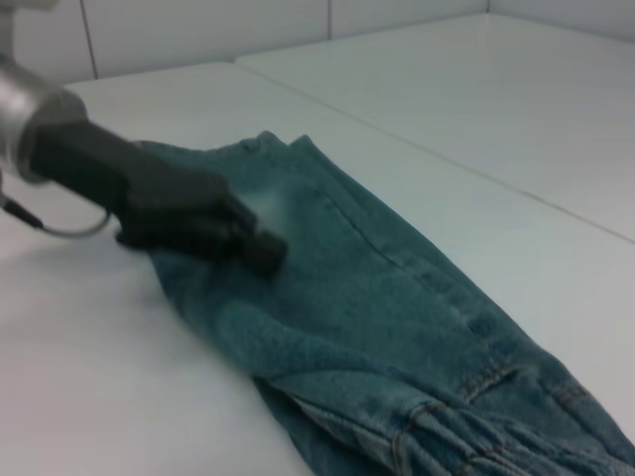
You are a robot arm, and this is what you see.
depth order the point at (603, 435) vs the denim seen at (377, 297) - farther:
the denim seen at (377, 297)
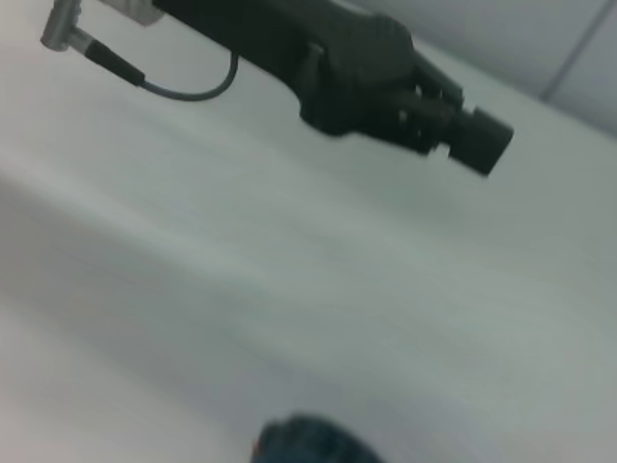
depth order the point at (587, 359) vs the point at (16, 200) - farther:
the point at (587, 359)
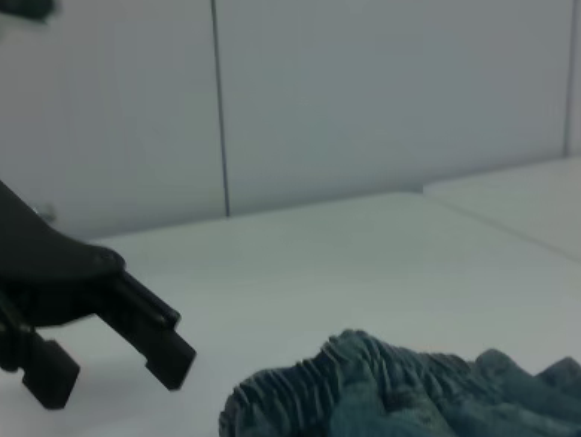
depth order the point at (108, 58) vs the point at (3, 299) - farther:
the point at (108, 58)
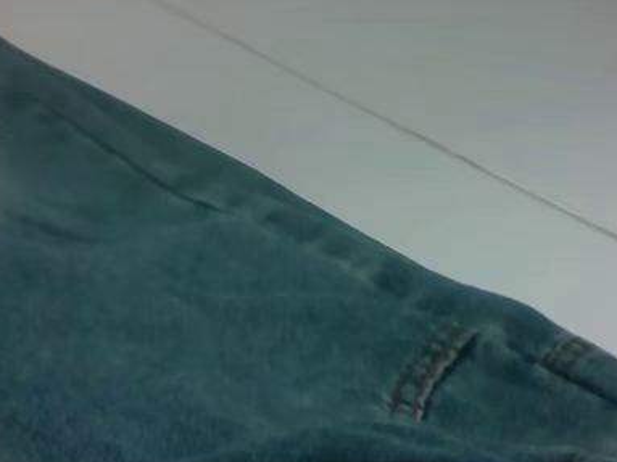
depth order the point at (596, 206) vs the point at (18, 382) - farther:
the point at (596, 206)
